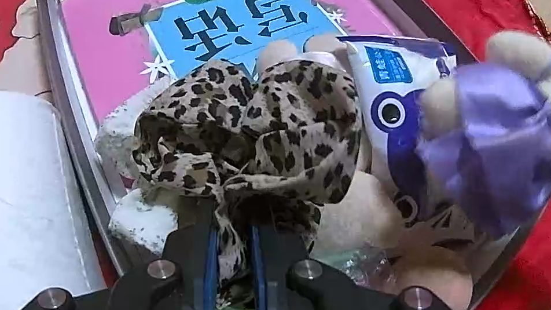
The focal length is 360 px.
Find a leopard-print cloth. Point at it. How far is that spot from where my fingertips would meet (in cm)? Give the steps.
Where the fingertips would meet: pixel (235, 200), depth ≈ 13.1 cm
Leopard-print cloth: pixel (222, 136), depth ≈ 11.5 cm
Ahead = object depth − fingertip depth = 11.5 − 13.1 = -1.6 cm
Right of the fingertips ≈ -0.4 cm
Down from the fingertips ≈ -2.6 cm
Distance = √(ahead² + right² + down²) = √((-1.6)² + (-0.4)² + (-2.6)²) = 3.1 cm
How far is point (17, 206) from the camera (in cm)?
9.4
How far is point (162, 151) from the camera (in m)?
0.116
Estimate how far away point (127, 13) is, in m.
0.217
